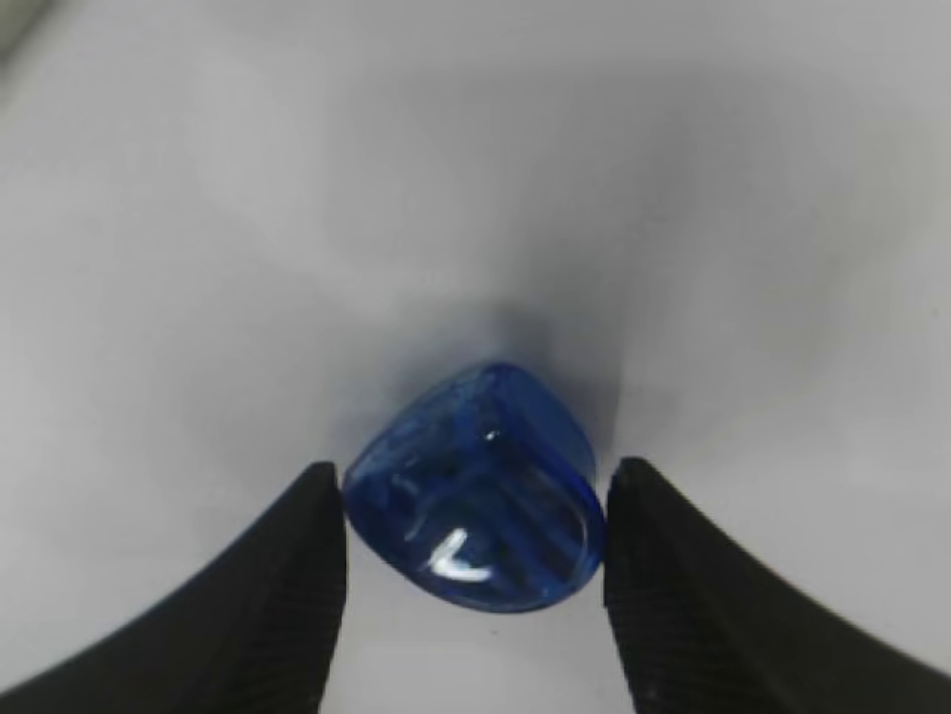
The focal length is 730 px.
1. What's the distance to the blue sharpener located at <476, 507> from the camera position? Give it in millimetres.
Around 116 mm
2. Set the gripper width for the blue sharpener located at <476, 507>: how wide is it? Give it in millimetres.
Around 42 mm
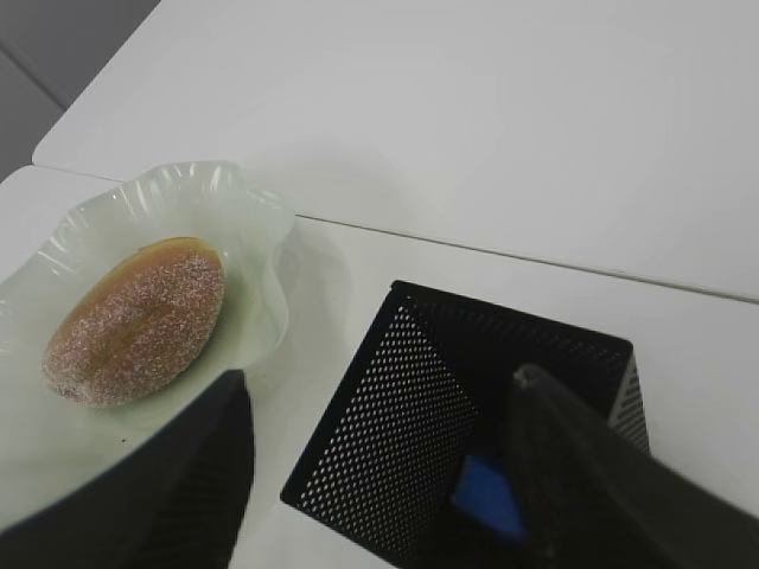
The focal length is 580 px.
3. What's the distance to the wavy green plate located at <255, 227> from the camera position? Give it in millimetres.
Around 344 mm
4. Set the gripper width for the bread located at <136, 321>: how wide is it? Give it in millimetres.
Around 64 mm
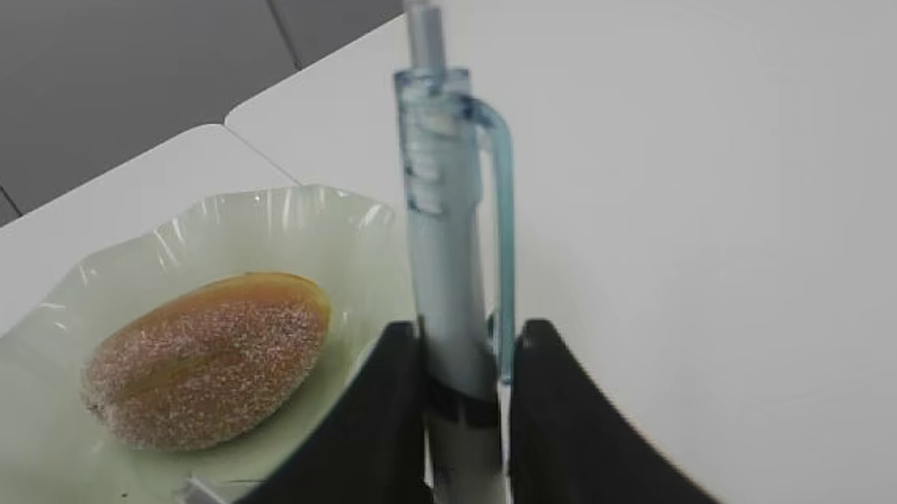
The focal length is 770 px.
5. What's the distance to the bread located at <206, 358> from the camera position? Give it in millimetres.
Around 324 mm
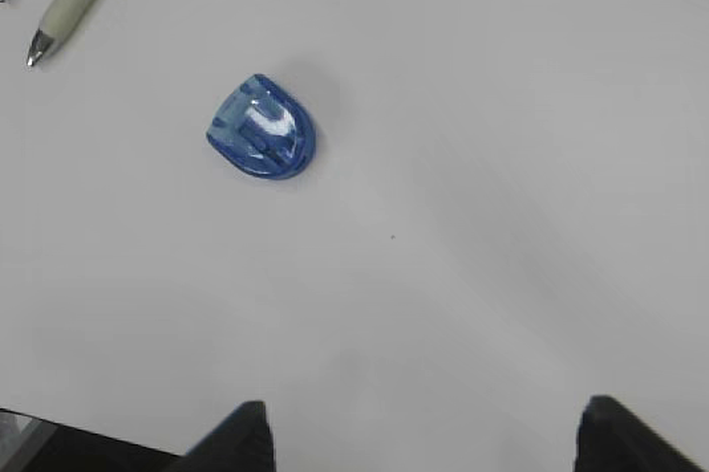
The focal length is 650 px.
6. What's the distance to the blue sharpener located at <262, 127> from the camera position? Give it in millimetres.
Around 267 mm
